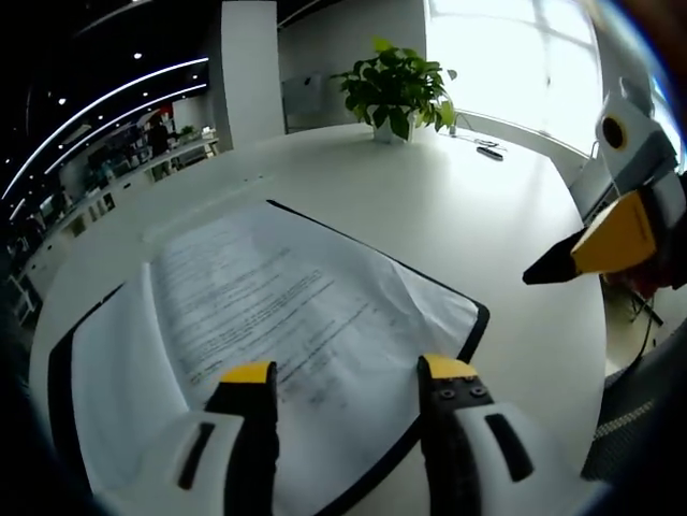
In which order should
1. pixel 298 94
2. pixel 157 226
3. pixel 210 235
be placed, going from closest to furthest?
pixel 210 235 < pixel 157 226 < pixel 298 94

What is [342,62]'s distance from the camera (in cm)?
204.1

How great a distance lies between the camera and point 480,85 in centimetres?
132.3

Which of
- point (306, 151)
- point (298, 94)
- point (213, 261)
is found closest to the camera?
point (213, 261)

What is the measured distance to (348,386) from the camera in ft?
0.354

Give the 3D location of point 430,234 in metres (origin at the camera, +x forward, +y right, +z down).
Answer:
(0.233, 0.092, -0.025)

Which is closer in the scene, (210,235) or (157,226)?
(210,235)

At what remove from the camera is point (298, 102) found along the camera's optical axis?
107.21 inches

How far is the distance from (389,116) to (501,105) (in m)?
1.743

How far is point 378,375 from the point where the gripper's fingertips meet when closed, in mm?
16

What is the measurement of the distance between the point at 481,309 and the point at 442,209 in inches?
6.64

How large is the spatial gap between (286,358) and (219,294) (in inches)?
3.33

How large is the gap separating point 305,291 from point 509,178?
532 millimetres

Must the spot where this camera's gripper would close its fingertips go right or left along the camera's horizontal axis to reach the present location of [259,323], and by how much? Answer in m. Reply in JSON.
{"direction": "left", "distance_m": 0.063}

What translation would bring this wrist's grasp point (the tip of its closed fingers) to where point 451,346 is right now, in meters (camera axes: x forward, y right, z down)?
(0.006, 0.062, -0.004)

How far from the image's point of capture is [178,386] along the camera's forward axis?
98 millimetres

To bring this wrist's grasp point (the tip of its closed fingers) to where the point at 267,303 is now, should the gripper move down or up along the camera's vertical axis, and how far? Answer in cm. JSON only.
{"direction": "up", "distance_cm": 2.5}

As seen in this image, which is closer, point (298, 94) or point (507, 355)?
point (507, 355)

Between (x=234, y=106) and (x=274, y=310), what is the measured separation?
2.762 m

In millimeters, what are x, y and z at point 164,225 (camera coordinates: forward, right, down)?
(302, -321, -58)

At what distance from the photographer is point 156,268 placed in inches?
7.45

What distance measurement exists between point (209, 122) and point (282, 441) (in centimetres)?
734.1

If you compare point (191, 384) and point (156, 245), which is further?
point (156, 245)

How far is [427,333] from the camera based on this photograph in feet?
0.421

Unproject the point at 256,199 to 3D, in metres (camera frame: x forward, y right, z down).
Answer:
(0.331, -0.143, -0.093)

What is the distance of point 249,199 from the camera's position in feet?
1.099

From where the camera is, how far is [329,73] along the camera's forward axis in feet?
7.338
